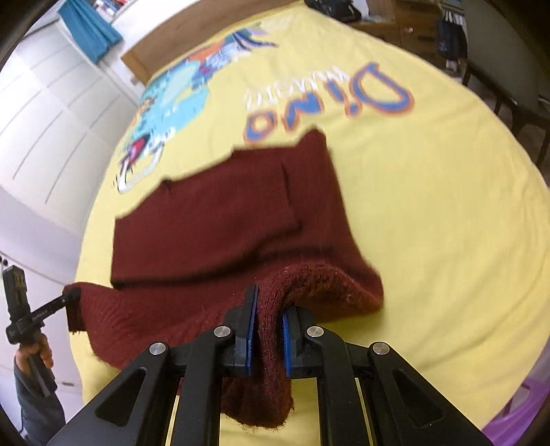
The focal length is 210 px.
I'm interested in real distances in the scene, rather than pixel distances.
line length the point at (270, 362) to the point at (128, 224)	48.1 centimeters
line length the point at (254, 222) to the point at (246, 280)	7.7 centimeters
line length the point at (175, 175) to the point at (226, 73)	57.2 centimeters
the point at (128, 224) camera distance	41.7 centimeters
camera-to-point at (270, 362) distance	8.0 centimeters
viewer distance to the point at (246, 280)	25.3 centimeters
